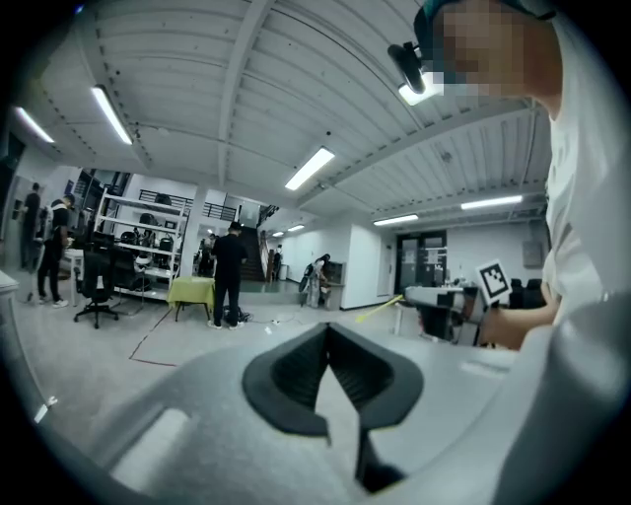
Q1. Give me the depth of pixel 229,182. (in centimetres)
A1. 298.5 centimetres.

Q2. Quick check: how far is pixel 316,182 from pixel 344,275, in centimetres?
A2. 228.0 centimetres.

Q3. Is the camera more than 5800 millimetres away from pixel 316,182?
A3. No.

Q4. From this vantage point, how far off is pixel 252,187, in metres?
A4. 3.295 metres.

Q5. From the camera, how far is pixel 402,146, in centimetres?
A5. 169.9 centimetres.

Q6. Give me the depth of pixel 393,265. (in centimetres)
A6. 461.4 centimetres.

